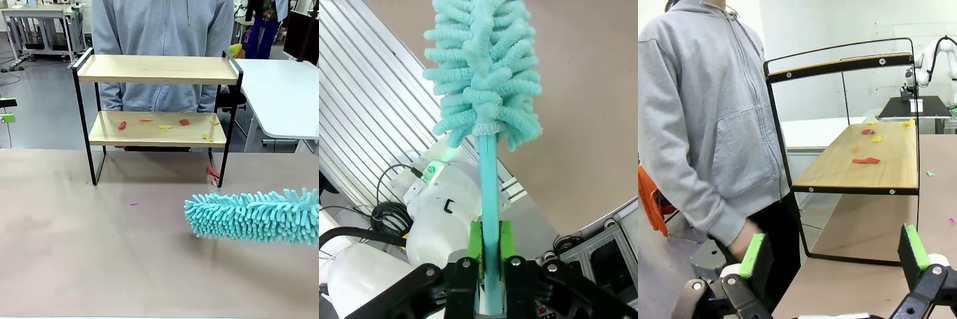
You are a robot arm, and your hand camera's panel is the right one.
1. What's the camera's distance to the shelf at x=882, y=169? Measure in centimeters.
About 37.9 centimeters.
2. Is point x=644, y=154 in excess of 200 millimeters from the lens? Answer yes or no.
Yes
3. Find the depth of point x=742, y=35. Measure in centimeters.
About 59.9 centimeters.
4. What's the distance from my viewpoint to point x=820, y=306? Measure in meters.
The camera is 0.328 meters from point x=820, y=306.
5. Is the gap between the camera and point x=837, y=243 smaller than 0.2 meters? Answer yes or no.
No
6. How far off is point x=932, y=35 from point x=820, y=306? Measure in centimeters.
Close to 368.4 centimeters.
